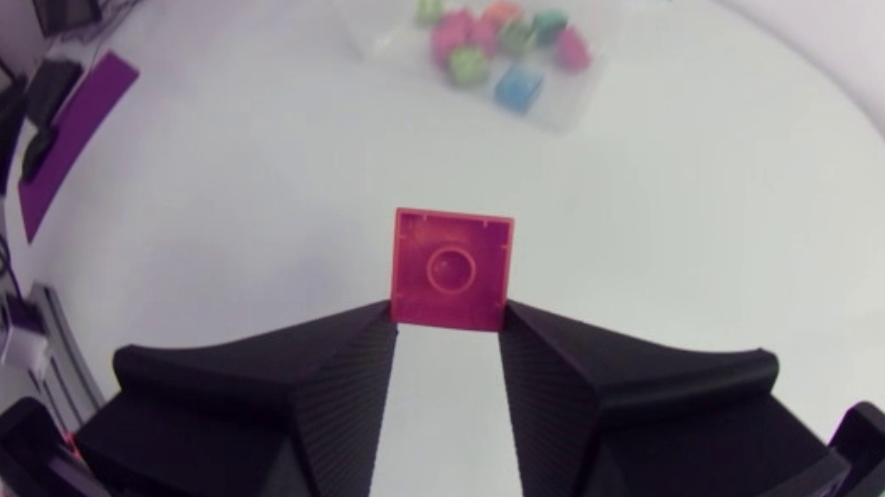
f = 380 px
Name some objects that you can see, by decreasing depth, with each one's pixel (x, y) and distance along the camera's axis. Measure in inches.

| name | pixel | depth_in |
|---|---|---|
| green cube | [467, 66] | 11.9 |
| blue cube | [518, 88] | 11.7 |
| pink cube | [445, 39] | 11.2 |
| pink cube | [482, 34] | 10.2 |
| pink cube | [462, 19] | 10.0 |
| green cube | [518, 37] | 9.7 |
| orange cube | [501, 12] | 9.1 |
| pink cube | [572, 49] | 9.0 |
| green cube | [548, 24] | 8.7 |

